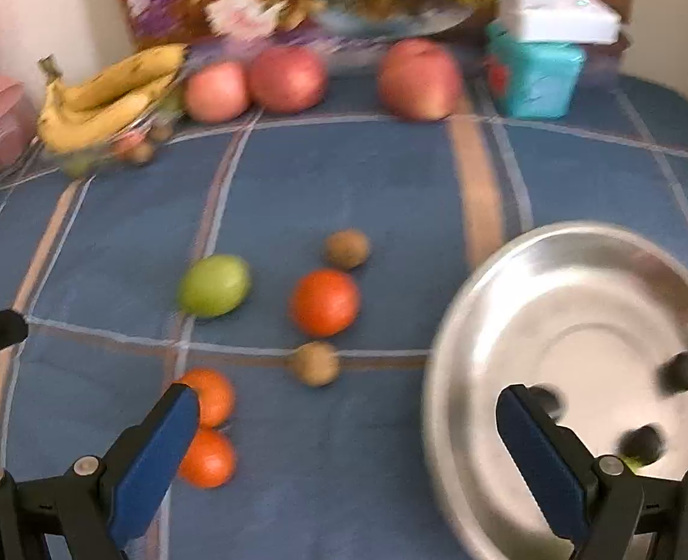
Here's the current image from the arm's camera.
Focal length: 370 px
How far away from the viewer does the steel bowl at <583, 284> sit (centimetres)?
21.0cm

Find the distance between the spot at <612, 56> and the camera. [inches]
11.0in

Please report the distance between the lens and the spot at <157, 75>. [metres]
0.292m

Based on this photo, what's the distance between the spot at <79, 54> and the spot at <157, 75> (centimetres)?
26.7cm

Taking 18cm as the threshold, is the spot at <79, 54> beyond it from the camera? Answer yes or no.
yes

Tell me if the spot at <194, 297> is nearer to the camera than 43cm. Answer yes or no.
yes

